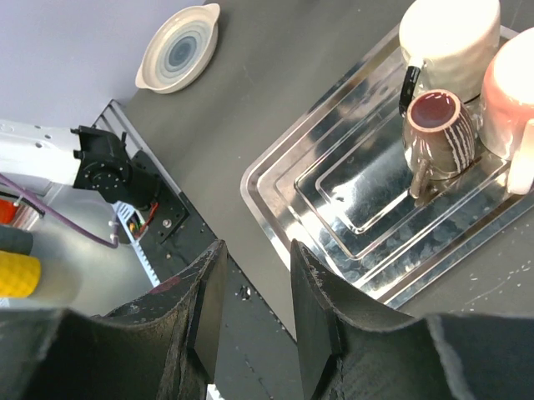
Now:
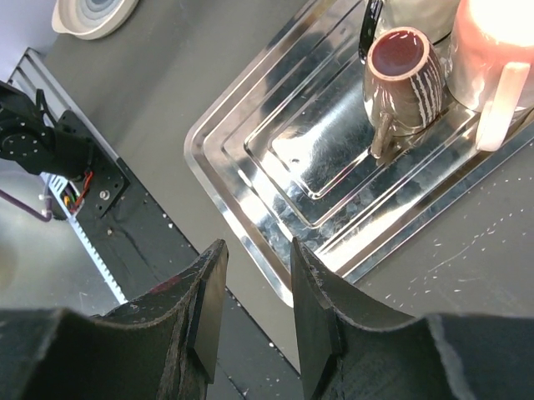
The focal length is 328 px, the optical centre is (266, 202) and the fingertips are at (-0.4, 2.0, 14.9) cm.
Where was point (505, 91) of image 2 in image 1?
[530, 143]
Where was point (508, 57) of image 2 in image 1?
[529, 115]
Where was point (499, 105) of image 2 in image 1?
[525, 154]
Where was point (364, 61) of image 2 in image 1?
[404, 115]
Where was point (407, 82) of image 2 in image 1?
[442, 133]
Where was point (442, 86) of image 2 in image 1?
[474, 137]
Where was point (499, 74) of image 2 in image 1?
[523, 128]
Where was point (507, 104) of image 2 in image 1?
[532, 154]
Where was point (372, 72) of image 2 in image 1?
[411, 124]
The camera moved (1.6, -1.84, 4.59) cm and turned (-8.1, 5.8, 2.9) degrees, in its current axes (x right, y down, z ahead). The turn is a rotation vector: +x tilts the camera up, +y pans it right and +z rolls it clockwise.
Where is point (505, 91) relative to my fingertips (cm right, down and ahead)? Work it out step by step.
In image 1: (530, 143)
Lens distortion: small
Corrected for the turn = (530, 143) rotated by (8.1, -5.8, -2.9) degrees = (483, 87)
Parallax in x = 483 - 505 = -22 px
Pixels from centre = 483 - 266 = 217 px
Depth = (focal length * move right - pixels from centre * move ahead) / parallax = (328 * 1.6 - 217 * 4.59) / (-22) = (524.8 - 996.03) / (-22) = -471.23 / (-22) = 21.4 cm
Right of the camera: about 15.8 cm
Down from the camera: about -7.4 cm
Offset = (right, down, depth) - fingertips = (15.8, -7.4, 21.4) - (-0.4, 2.0, 14.9) = (16.2, -9.4, 6.5) cm
Between the fingers? no
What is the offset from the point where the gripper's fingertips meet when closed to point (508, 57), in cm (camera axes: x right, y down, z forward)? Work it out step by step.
In image 1: (529, 115)
Lens distortion: small
Corrected for the turn = (529, 115) rotated by (8.1, -5.8, -2.9) degrees = (484, 59)
Parallax in x = 484 - 508 = -24 px
Pixels from centre = 484 - 266 = 218 px
Depth = (focal length * move right - pixels from centre * move ahead) / parallax = (328 * 1.6 - 218 * 4.59) / (-24) = (524.8 - 1000.62) / (-24) = -475.82 / (-24) = 19.8 cm
Right of the camera: about 14.8 cm
Down from the camera: about -8.9 cm
Offset = (right, down, depth) - fingertips = (14.8, -8.9, 19.8) - (-0.4, 2.0, 14.9) = (15.2, -10.9, 4.9) cm
Between the fingers? no
